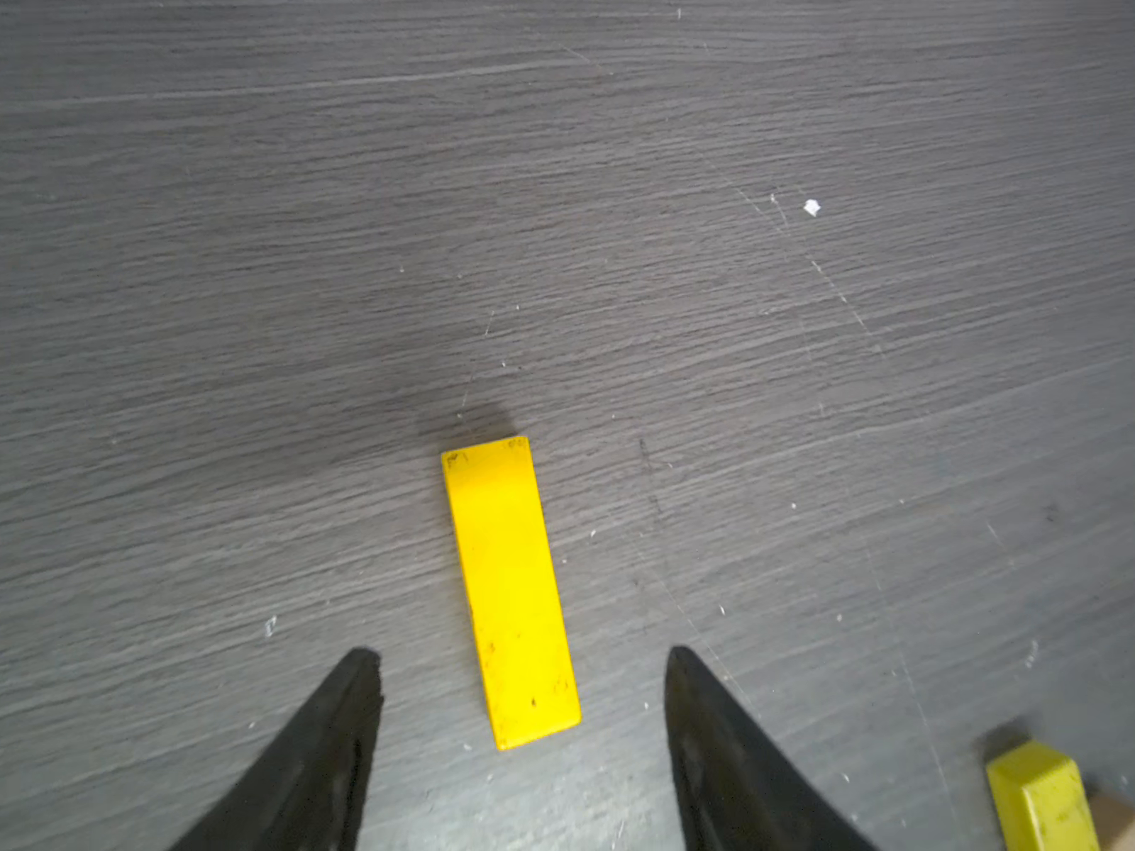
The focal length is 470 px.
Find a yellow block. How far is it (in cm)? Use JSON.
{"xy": [490, 474], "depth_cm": 14.6}
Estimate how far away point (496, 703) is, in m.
0.139
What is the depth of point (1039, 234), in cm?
23.5
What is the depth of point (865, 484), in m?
0.199
